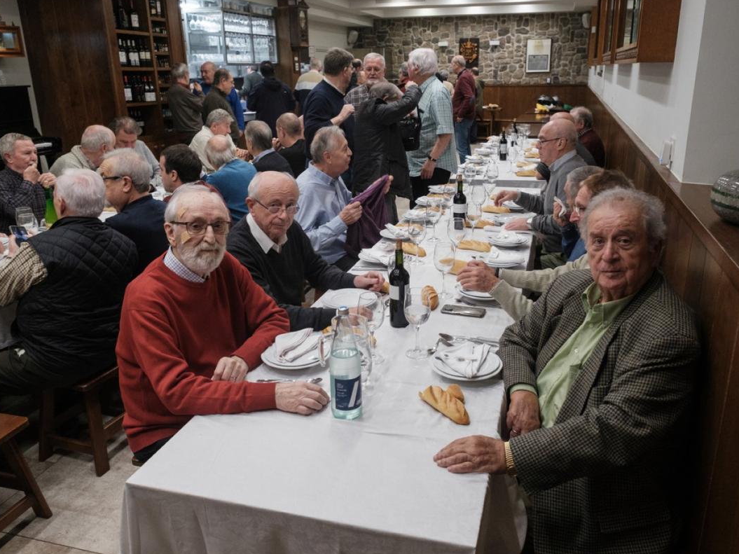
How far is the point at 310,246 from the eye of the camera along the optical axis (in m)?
2.70

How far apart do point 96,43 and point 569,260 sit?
239 inches

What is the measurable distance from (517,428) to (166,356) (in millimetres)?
1008

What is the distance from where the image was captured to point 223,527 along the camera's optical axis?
4.13 feet

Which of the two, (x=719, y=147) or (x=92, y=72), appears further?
(x=92, y=72)

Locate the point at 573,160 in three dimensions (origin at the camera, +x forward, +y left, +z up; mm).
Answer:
(3460, -1194, 686)

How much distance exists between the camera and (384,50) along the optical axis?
16716 mm

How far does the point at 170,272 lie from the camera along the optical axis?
1.79m

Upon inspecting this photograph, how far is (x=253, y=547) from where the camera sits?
49.2 inches

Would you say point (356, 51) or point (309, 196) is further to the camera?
point (356, 51)

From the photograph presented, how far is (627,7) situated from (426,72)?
6.14 feet

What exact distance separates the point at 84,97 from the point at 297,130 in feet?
11.2

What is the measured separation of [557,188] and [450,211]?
0.63 m

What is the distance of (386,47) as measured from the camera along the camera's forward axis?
54.7ft

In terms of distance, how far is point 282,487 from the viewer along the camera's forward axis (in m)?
1.26

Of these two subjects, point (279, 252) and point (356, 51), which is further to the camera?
point (356, 51)

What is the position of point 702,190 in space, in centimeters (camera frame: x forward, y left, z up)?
(208, -117, 30)

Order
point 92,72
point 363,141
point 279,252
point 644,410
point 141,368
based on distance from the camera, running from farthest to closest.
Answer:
point 92,72 > point 363,141 > point 279,252 > point 141,368 > point 644,410

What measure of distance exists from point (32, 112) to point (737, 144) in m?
7.00

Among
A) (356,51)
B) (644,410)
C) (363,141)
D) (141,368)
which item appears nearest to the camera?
(644,410)

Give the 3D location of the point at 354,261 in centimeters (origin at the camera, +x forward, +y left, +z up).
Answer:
(339, 9, 9)

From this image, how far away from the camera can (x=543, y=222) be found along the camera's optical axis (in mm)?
3180

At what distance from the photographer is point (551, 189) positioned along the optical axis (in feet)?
11.6
